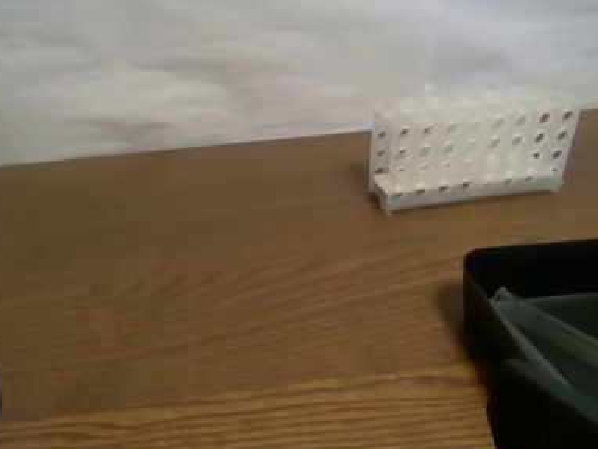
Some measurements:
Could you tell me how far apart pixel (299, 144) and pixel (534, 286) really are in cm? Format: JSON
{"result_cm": 32.4}
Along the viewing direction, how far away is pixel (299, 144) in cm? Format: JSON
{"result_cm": 61.7}
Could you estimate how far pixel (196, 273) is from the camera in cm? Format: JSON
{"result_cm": 40.5}
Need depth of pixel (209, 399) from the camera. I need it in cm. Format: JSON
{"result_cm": 30.3}
